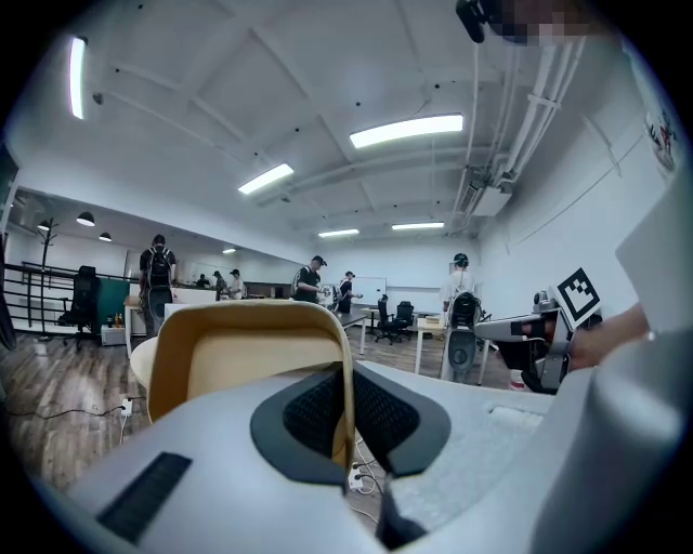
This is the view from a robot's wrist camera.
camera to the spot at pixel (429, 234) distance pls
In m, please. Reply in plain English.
It's about 4.82 m away.

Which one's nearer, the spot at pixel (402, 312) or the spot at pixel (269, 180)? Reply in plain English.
The closer one is the spot at pixel (269, 180).

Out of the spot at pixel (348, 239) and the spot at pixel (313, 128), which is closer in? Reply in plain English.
The spot at pixel (313, 128) is nearer the lens.

